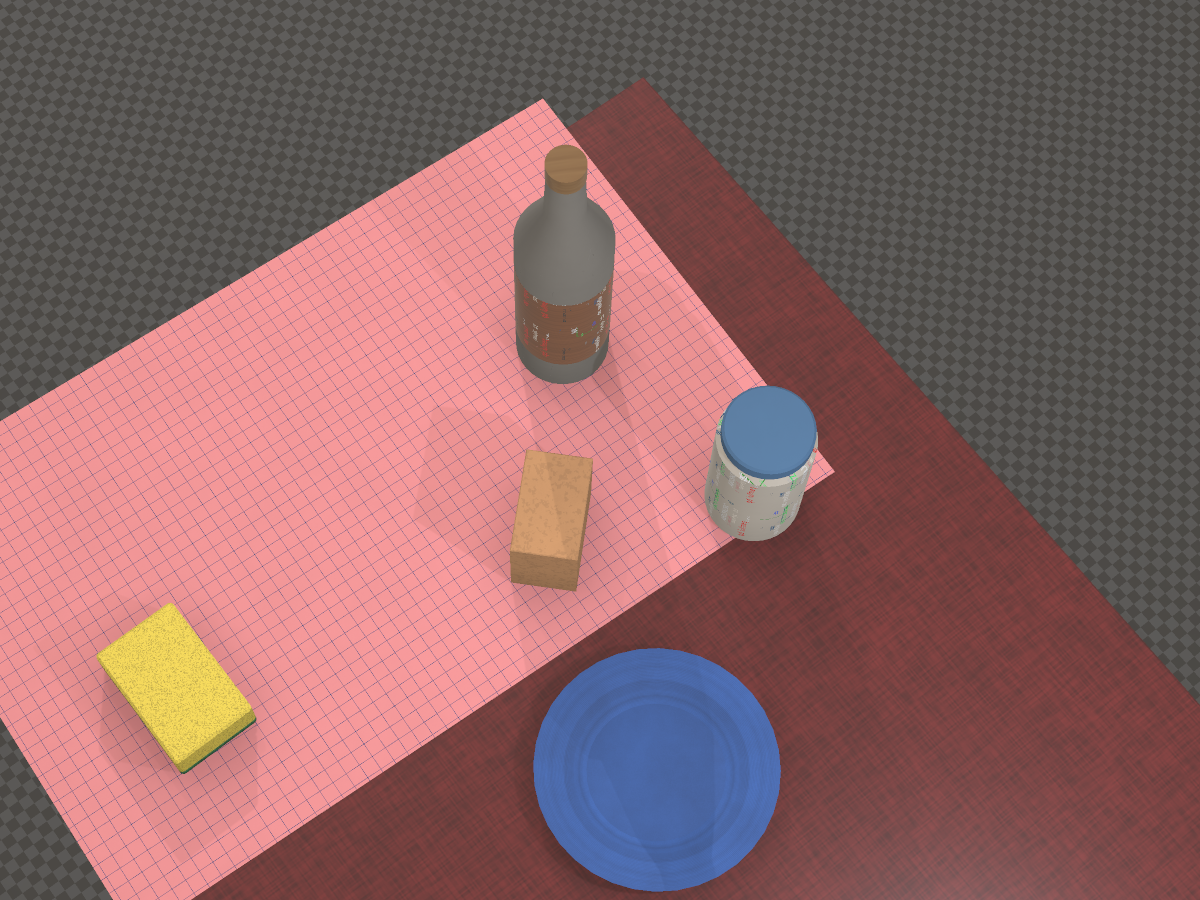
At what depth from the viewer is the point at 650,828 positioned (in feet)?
5.518

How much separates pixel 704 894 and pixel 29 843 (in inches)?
36.17

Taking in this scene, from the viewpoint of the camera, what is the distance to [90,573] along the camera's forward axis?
1.748 meters

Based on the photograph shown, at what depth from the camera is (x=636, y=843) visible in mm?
1675

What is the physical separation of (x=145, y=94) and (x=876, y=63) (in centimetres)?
86.4

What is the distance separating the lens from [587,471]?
1.705 meters

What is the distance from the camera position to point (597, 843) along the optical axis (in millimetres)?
1669

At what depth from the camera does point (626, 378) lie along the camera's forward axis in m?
1.819

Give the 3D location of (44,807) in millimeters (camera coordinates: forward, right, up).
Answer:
(2313, -575, -370)

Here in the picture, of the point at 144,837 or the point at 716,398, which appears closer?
the point at 144,837

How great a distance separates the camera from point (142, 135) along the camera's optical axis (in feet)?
8.536

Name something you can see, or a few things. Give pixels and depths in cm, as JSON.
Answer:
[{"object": "box", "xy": [551, 520], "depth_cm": 169.0}, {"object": "jar", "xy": [760, 463], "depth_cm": 163.5}]

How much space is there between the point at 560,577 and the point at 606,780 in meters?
0.159

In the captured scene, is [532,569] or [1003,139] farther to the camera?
[1003,139]

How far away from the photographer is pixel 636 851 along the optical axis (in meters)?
1.670

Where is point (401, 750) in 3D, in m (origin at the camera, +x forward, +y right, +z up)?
(1.702, -0.151, -0.229)

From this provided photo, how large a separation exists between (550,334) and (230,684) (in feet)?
1.184
